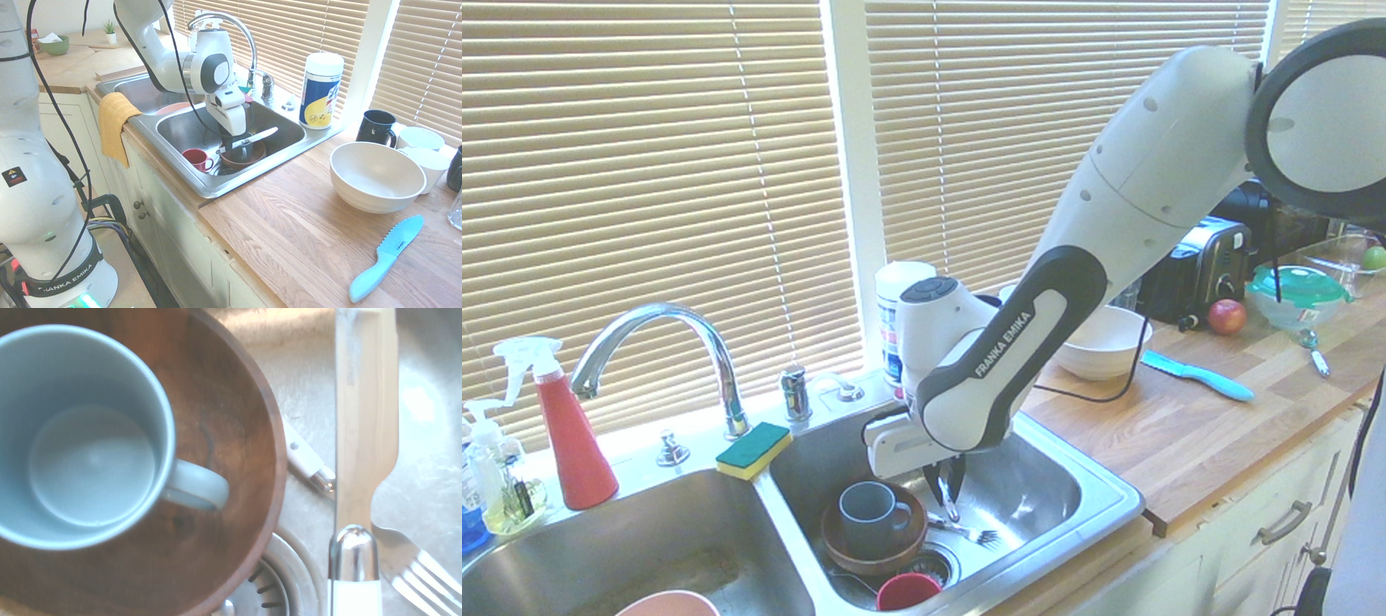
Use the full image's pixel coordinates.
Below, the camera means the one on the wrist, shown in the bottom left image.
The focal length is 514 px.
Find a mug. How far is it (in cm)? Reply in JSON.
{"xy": [69, 439], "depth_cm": 28.3}
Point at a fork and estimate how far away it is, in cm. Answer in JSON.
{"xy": [425, 584], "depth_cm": 29.5}
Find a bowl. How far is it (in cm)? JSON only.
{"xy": [240, 515], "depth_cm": 28.3}
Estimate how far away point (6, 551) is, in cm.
27.0
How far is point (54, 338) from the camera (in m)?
0.21
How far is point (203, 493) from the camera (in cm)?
22.3
